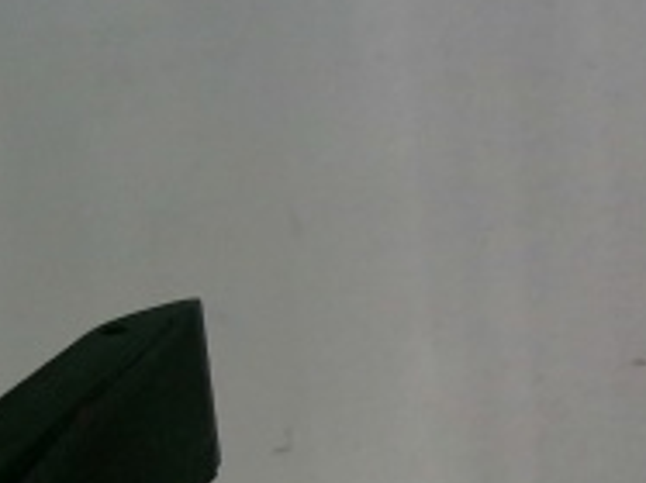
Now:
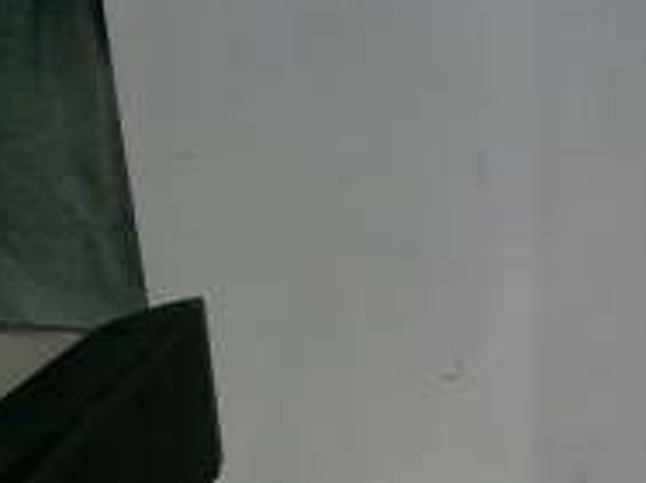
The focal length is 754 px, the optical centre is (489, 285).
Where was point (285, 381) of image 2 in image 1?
hidden
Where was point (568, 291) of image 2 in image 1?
[399, 346]
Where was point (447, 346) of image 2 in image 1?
[275, 417]
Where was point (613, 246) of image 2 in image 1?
[440, 294]
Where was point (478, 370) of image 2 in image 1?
[311, 440]
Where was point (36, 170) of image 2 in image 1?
out of view
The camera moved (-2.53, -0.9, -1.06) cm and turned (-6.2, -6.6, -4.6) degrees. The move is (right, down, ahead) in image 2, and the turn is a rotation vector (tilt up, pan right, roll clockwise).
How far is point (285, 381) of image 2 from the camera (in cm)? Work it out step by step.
Match in image 1: hidden, so can't triangulate
Depth by eye ≈ 24.5 cm
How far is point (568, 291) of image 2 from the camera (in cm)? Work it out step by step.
Match in image 1: (399, 346)
Lens distortion: small
With the camera's turn undone = (399, 346) rotated by (6.2, 6.6, 4.6) degrees = (485, 260)
Parallax in x = 485 - 568 = -83 px
Pixels from centre = 485 - 489 = -4 px
Depth = (focal length × move right - pixels from centre × move ahead) / parallax = (754 × (-2.53) - (-4) × (-1.06)) / (-83) = (-1907.62 - 4.24) / (-83) = -1911.86 / (-83) = 23.0 cm
